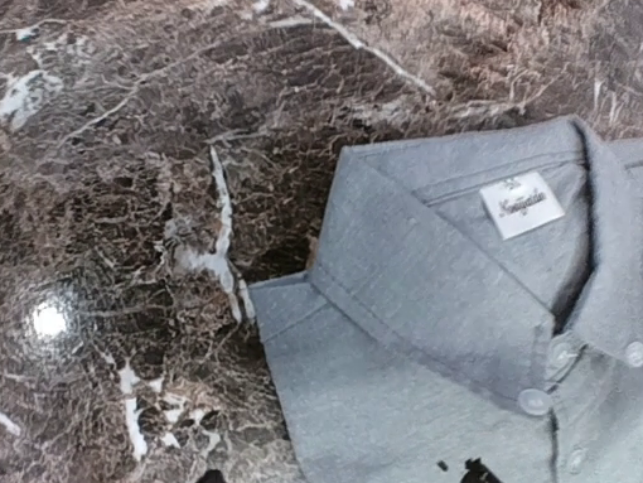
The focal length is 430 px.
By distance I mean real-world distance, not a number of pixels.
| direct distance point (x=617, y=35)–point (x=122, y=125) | 32.9 centimeters |
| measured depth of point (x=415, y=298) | 14.9 centimeters |
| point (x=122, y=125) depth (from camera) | 16.2 centimeters |
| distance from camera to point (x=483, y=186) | 16.2 centimeters |
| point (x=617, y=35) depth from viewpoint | 24.5 centimeters |
